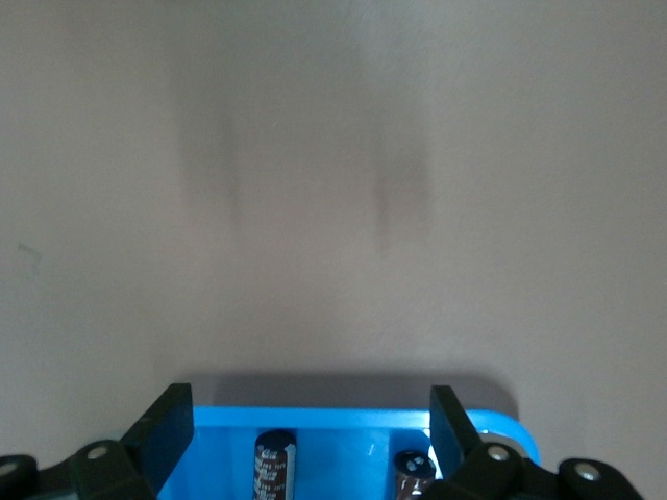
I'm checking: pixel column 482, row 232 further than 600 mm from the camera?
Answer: No
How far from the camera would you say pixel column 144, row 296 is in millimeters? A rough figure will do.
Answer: 295 mm
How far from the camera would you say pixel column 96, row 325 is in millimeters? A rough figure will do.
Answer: 303 mm
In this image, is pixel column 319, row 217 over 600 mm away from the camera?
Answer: No
